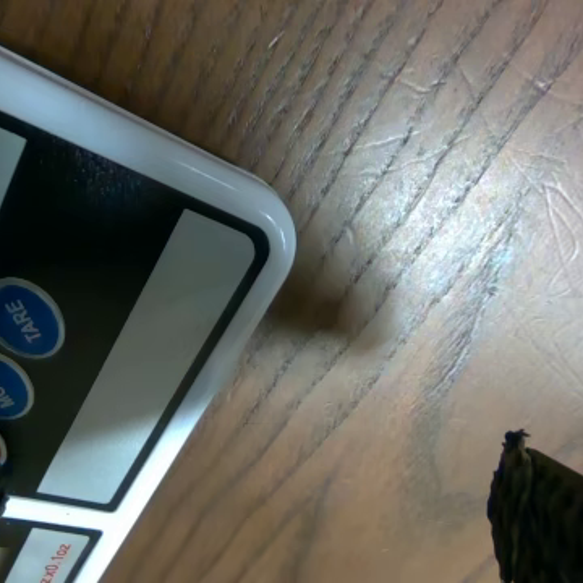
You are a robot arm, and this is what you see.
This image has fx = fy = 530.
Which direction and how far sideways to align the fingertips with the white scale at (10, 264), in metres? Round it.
left 0.03 m
